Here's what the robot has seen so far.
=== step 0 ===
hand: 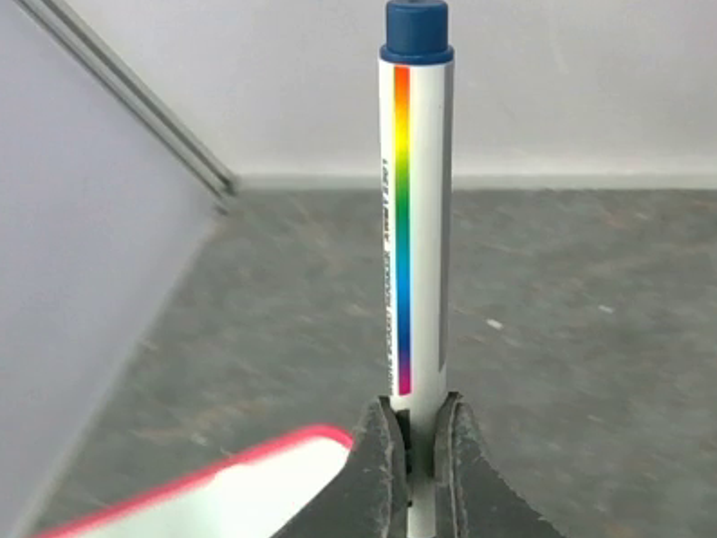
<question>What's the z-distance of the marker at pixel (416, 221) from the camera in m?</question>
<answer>0.120 meters</answer>
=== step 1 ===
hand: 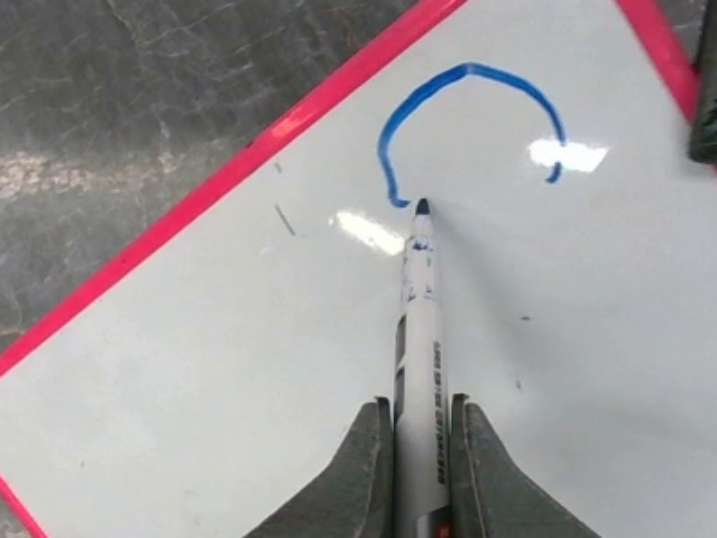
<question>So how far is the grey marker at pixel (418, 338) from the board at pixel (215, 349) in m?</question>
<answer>0.088 meters</answer>
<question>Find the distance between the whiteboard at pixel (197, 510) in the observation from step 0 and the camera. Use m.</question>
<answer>0.439 meters</answer>
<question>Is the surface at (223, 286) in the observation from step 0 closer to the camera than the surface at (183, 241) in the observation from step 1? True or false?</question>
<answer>false</answer>
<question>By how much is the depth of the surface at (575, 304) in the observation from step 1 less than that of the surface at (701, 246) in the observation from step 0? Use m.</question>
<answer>0.416 meters</answer>
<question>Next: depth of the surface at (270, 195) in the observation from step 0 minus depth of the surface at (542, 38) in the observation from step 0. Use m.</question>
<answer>0.362 meters</answer>
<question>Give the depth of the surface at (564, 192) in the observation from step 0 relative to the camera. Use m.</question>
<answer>0.707 meters</answer>
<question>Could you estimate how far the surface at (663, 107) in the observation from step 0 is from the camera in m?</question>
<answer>0.613 meters</answer>
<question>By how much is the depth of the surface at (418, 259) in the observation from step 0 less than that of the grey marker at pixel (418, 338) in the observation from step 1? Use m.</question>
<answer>0.027 meters</answer>
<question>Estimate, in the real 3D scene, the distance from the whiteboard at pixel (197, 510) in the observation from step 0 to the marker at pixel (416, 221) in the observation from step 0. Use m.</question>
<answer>0.364 meters</answer>
